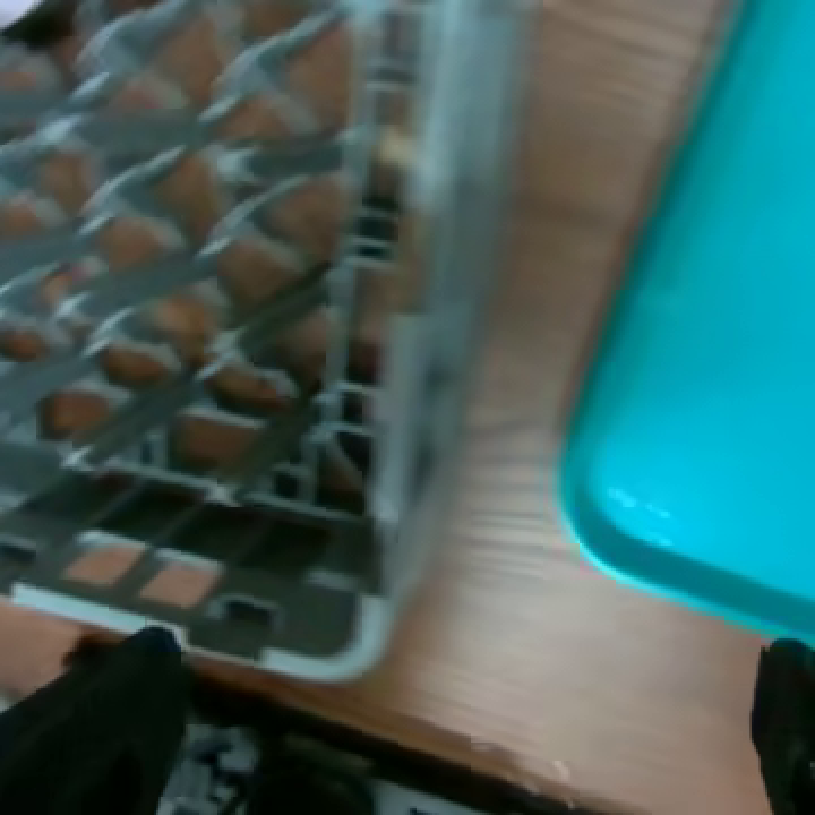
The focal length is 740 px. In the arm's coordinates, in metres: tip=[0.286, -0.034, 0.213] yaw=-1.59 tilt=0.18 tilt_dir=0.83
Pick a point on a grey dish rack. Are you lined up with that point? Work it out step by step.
Grey dish rack: pixel (89, 272)
Spot straight below the gripper: (543, 316)
Offset right in the picture ≈ -0.192 m
Offset up in the picture ≈ 0.014 m
Picture right, in the arm's axes = (cos(yaw), sin(yaw)) = (cos(-1.59), sin(-1.59)) = (-0.019, -1.000)
Picture up, in the arm's axes = (-sin(yaw), cos(yaw)) = (1.000, -0.019)
Move = offset right × picture right + offset up × picture up = -0.192 × (-0.019, -1.000) + 0.014 × (1.000, -0.019) = (0.018, 0.192) m
Goal = tip + move = (0.286, -0.034) + (0.018, 0.192) = (0.304, 0.158) m
Length of the move = √(0.018² + 0.192²) = 0.193 m
Lined up (within 0.02 m)? 0.193 ≥ 0.02, so no
